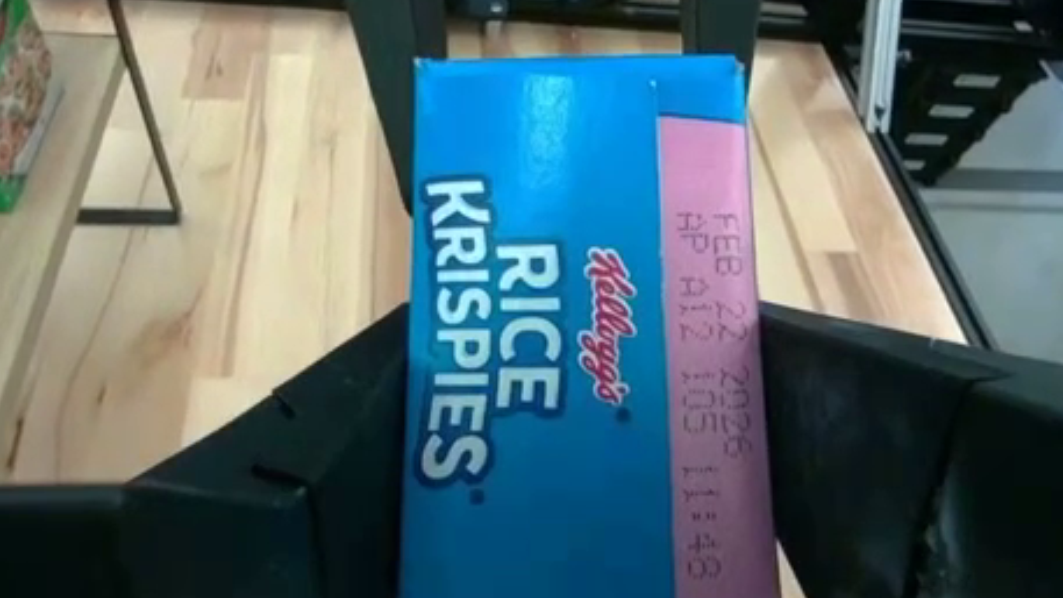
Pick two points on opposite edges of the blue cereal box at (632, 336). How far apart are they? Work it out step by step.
Physical size ~ 4.1 cm
Opposite edges: (410, 336), (757, 336)
Size in the image = 757 - 410 = 347 px
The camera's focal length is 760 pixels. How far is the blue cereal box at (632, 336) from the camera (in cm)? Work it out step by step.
Distance = focal length * physical size / size in the image = 760 * 4.1 / 347 = 9.0 cm
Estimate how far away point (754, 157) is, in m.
0.594
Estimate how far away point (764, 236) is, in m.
0.546
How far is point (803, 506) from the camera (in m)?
0.085
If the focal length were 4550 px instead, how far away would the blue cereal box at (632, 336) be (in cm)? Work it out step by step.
Distance = focal length * physical size / size in the image = 4550 * 4.1 / 347 = 53.8 cm
